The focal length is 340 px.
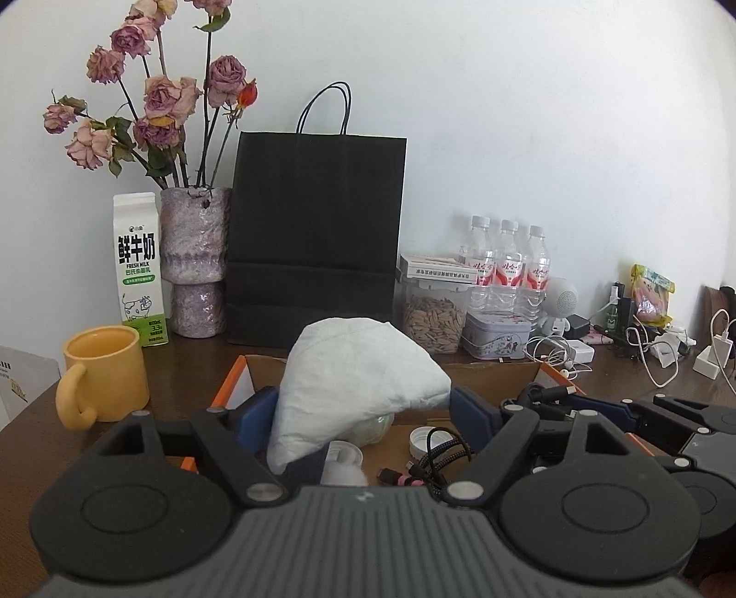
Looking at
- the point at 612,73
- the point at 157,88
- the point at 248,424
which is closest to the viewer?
the point at 248,424

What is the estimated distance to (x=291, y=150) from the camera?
1.520 feet

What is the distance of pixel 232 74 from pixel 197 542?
48.3 centimetres

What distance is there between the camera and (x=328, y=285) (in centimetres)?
50.9

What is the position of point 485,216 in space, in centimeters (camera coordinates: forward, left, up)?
(58.2, -21.7, 16.4)

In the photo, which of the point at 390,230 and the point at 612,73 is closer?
the point at 390,230

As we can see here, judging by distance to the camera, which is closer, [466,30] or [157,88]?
[157,88]

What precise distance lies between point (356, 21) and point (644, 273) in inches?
33.93

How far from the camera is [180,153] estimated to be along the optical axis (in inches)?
15.85

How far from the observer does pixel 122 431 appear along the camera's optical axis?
2.94 inches

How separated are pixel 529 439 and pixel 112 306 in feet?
2.550

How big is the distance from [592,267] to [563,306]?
163 millimetres

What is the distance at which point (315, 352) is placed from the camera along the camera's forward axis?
151 mm

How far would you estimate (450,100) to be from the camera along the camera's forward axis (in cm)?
54.7

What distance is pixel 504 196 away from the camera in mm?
606

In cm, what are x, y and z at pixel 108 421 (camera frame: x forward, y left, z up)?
(27.4, 27.2, -12.1)

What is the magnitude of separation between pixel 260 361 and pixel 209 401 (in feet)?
0.323

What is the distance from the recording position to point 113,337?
32.3cm

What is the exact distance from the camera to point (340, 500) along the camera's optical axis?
2.27 inches

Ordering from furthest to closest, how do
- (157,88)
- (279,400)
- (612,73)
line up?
(612,73) > (157,88) > (279,400)

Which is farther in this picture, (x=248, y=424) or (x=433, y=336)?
(x=433, y=336)

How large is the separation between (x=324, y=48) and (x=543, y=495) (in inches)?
27.12

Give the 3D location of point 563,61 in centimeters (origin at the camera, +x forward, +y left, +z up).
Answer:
(52.7, -44.4, 55.1)
